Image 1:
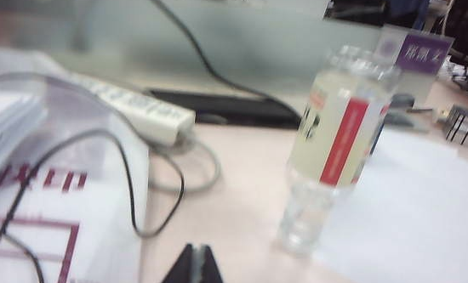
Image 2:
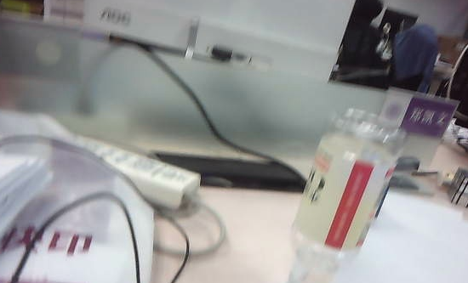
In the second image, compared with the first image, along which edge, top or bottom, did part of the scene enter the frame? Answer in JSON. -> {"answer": "top"}
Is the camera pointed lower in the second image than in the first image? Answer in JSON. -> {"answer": "no"}
